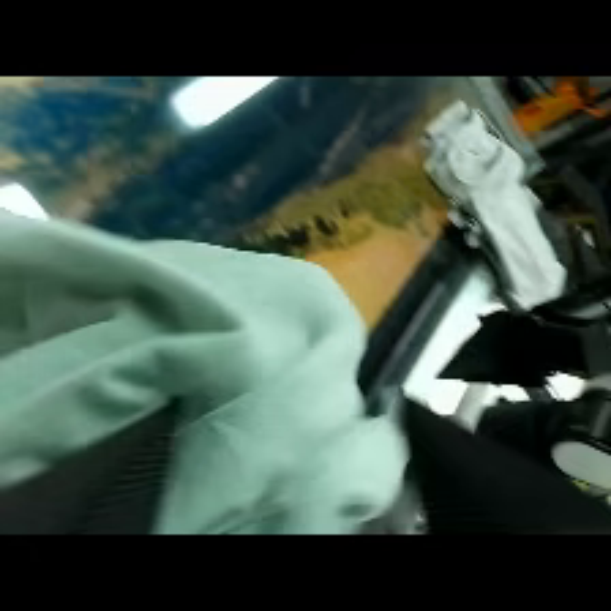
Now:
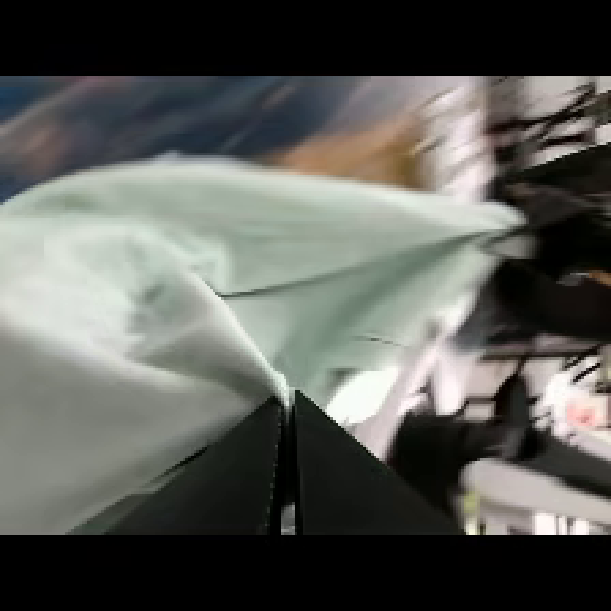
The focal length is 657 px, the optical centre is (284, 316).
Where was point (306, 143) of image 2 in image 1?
[289, 191]
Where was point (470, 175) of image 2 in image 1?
[509, 158]
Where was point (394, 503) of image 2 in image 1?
on the gripper
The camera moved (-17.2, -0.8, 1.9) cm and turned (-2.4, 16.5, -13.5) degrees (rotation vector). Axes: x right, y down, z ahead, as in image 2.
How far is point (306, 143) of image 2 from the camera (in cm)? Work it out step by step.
Same point in image 1: (289, 191)
Lens distortion: small
With the camera's turn undone = (289, 191) rotated by (2.4, -16.5, 13.5) degrees = (130, 139)
Parallax in x = 130 − 306 = -176 px
Pixels from centre = 130 − 284 = -154 px
Depth = (focal length × move right − pixels from centre × move ahead) ÷ parallax = (657 × (-17.2) − (-154) × 1.9) ÷ (-176) = (-11300.4 − (-292.6)) ÷ (-176) = -11007.8 ÷ (-176) = 62.5 cm
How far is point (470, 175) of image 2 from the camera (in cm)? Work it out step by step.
Same point in image 1: (509, 158)
Lens distortion: small
With the camera's turn undone = (509, 158) rotated by (2.4, -16.5, 13.5) degrees = (346, 172)
Parallax in x = 346 − 470 = -124 px
Pixels from centre = 346 − 284 = 62 px
Depth = (focal length × move right − pixels from centre × move ahead) ÷ parallax = (657 × (-17.2) − 62 × 1.9) ÷ (-124) = (-11300.4 − 117.8) ÷ (-124) = -11418.2 ÷ (-124) = 92.1 cm
